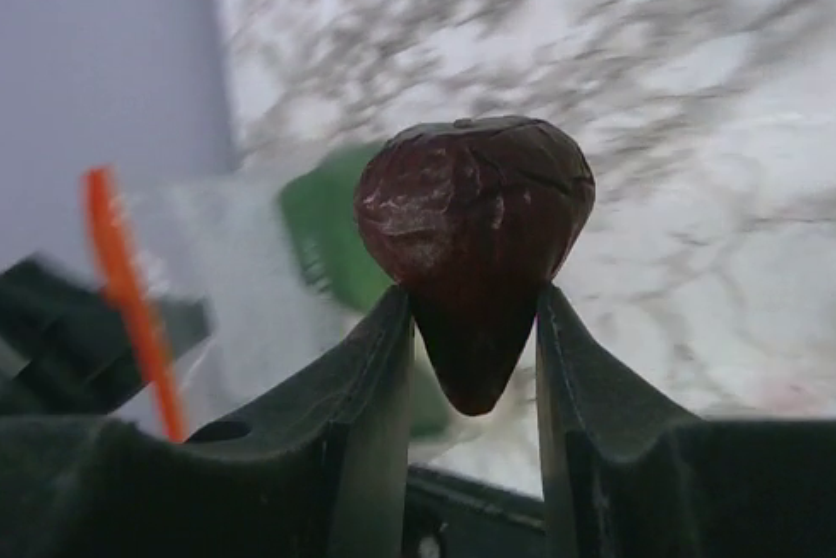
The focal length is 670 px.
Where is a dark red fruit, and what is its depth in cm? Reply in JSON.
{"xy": [471, 207], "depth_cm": 12.6}
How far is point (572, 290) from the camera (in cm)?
47.1
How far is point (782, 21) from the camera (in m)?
0.345
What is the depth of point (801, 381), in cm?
35.9
